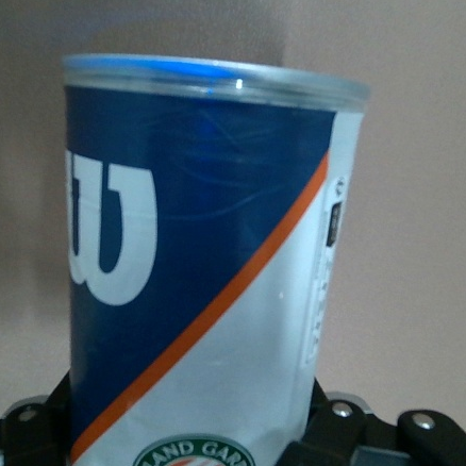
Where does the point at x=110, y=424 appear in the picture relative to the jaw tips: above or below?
The point at x=110, y=424 appears below the jaw tips in the picture.
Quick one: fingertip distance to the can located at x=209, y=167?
The can located at x=209, y=167 is 106 mm away.
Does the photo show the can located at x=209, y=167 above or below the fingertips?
In the photo, the can located at x=209, y=167 is above the fingertips.
